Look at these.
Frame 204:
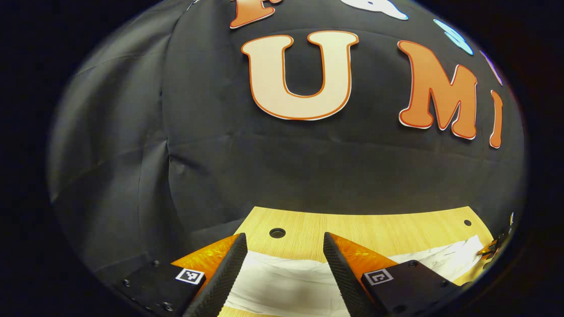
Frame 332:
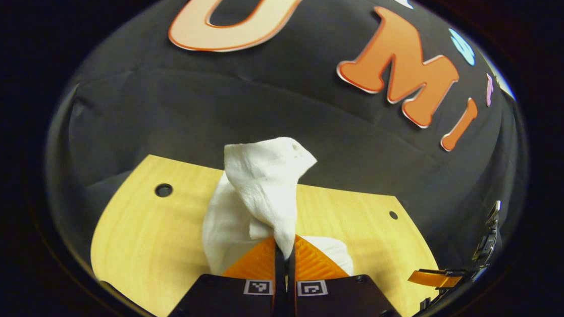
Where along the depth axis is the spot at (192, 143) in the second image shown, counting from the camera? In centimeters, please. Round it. around 32 cm
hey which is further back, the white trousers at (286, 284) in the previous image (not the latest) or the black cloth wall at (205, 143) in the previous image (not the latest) the black cloth wall
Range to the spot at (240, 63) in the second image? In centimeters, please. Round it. around 22 cm
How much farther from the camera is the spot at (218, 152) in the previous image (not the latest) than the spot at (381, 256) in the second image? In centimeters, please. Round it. 27 cm
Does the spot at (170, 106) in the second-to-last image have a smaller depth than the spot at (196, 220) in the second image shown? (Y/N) N
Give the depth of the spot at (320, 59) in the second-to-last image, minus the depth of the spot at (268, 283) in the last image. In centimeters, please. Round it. 29 cm
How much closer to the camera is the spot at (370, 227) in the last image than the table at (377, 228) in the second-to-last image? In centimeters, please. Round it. 12 cm
